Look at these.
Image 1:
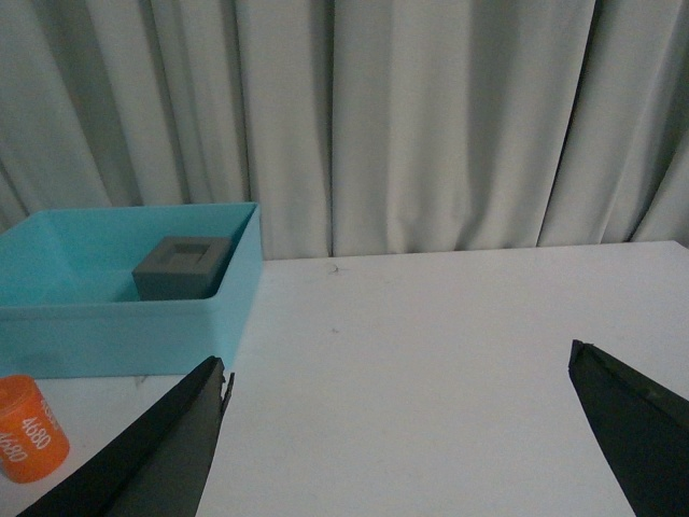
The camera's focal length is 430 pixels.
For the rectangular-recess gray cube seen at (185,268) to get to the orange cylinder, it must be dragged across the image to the left.
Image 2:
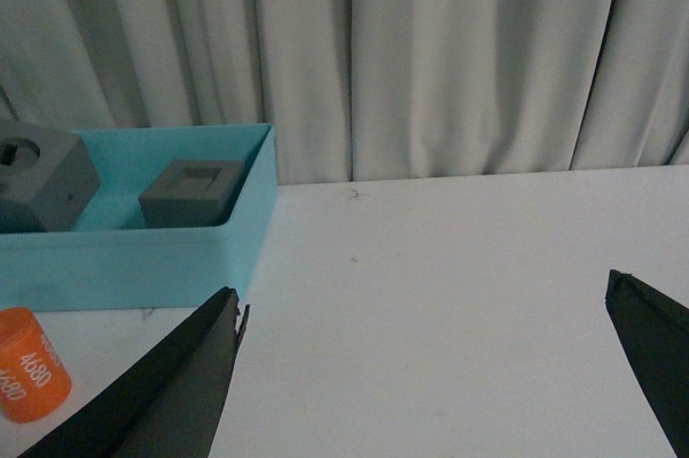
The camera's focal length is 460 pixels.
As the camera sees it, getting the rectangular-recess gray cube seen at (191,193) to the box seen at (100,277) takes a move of 0.067 m left, 0.080 m down and 0.057 m back.
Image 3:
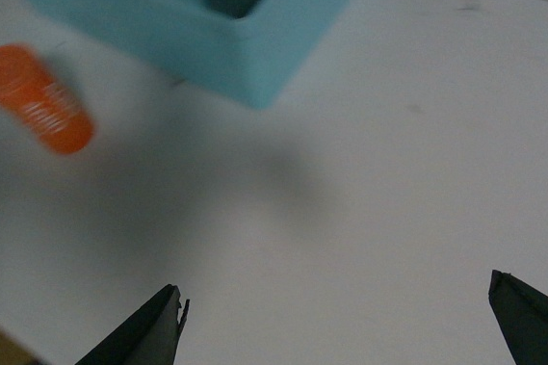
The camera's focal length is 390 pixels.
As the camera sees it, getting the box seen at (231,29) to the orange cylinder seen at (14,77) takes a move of 0.169 m left, 0.024 m down and 0.027 m forward.
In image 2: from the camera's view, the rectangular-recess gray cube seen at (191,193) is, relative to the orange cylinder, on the right.
